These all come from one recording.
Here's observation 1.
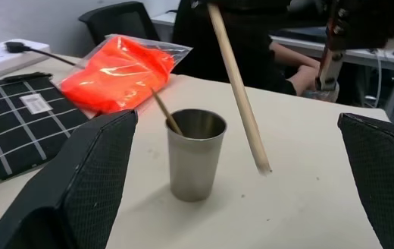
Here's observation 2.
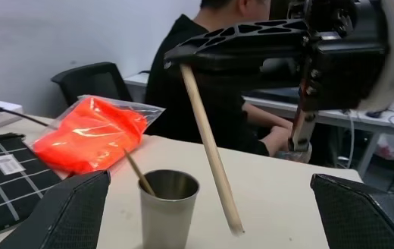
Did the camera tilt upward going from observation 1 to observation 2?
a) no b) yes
b
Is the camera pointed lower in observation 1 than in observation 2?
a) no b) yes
b
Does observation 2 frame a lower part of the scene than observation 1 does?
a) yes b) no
b
